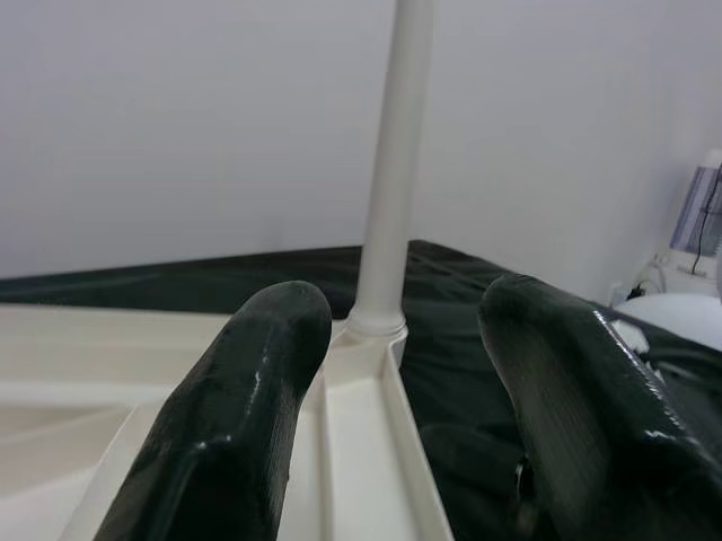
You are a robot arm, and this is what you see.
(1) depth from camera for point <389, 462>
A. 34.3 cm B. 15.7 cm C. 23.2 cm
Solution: C. 23.2 cm
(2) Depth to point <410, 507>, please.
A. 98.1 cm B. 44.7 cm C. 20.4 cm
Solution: C. 20.4 cm
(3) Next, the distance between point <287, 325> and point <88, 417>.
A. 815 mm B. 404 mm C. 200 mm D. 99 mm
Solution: C. 200 mm
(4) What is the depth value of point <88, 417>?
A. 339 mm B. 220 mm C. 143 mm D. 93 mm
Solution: B. 220 mm
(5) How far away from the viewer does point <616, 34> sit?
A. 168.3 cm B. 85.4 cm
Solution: B. 85.4 cm
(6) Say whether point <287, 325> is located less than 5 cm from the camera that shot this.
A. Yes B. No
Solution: B. No
